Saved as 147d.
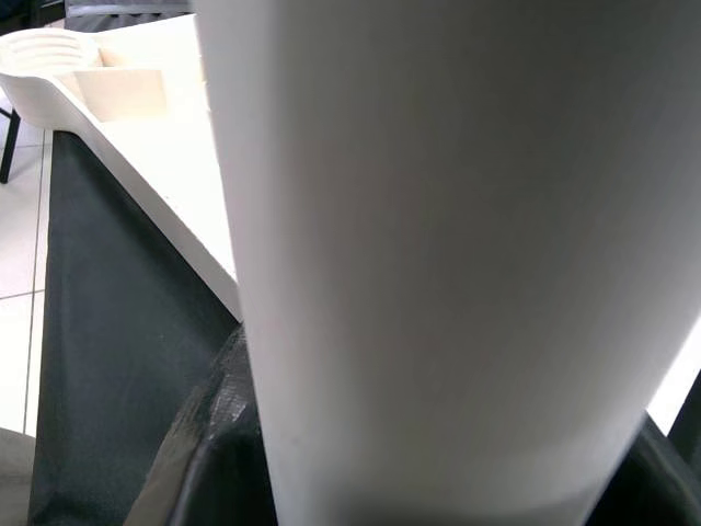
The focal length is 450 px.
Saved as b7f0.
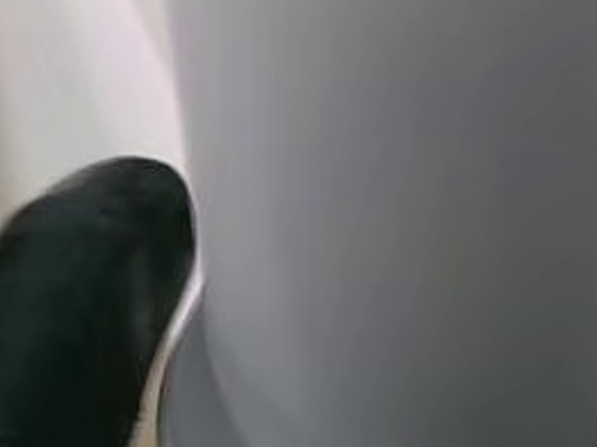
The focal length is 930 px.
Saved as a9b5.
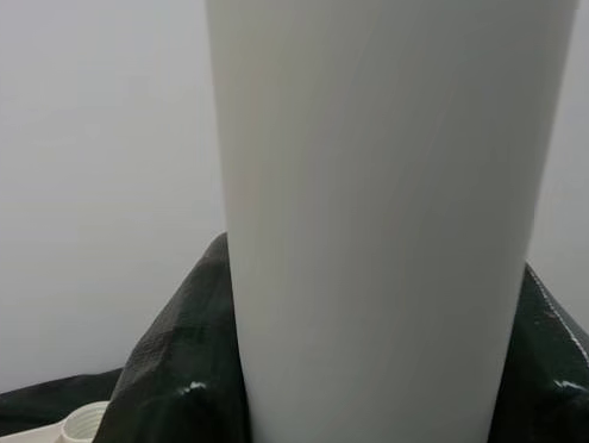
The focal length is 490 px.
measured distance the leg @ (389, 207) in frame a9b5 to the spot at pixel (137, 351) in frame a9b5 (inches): 1.5
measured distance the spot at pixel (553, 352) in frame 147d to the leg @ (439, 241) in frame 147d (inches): 0.8
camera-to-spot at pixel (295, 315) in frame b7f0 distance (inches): 2.3
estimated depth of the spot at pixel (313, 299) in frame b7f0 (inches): 2.3
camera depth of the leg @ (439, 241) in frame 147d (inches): 1.8
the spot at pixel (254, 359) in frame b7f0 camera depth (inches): 2.6
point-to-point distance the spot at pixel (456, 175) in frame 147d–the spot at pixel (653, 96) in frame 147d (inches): 0.7
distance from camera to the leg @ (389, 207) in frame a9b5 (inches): 2.2
